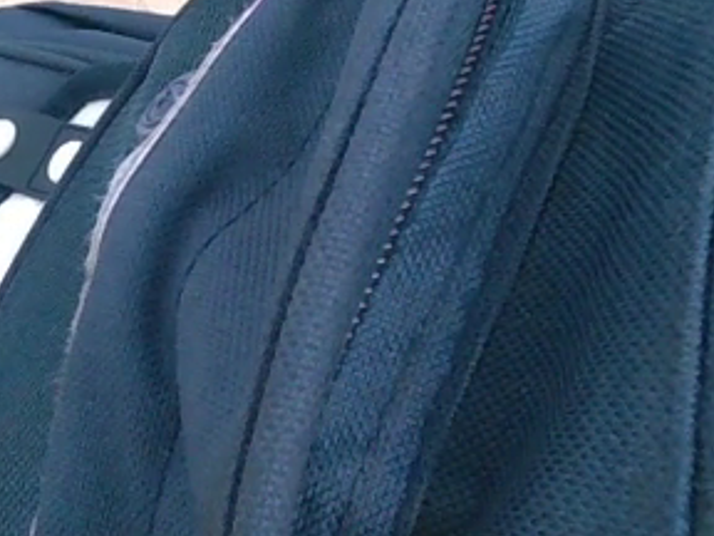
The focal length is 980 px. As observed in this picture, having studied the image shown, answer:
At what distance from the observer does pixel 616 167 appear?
0.099 metres

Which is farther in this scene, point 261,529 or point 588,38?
point 588,38

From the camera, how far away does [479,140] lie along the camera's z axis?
9.7cm

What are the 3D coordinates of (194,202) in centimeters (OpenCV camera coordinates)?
(-2.0, -0.8, 11.8)

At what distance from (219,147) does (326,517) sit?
48 mm

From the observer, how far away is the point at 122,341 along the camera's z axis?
11.9 cm

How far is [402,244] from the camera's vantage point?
0.092 metres

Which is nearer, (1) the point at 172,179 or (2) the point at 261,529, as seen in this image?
(2) the point at 261,529

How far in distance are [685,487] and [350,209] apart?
0.116 feet

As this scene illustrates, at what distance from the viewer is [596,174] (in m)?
0.100

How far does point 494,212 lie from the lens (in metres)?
0.100

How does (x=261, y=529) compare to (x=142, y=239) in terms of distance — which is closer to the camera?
(x=261, y=529)

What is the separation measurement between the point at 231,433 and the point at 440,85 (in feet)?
0.125

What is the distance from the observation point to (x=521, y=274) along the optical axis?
10.0 cm

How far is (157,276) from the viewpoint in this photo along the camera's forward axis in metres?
0.118

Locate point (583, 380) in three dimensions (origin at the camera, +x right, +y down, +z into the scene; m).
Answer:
(0.020, 0.010, 0.090)

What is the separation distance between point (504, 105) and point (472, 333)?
23mm

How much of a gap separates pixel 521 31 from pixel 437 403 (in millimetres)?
38

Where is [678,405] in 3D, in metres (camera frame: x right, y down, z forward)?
(0.026, 0.011, 0.083)

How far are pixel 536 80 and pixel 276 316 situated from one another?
0.039 meters

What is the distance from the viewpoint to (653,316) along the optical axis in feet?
0.290
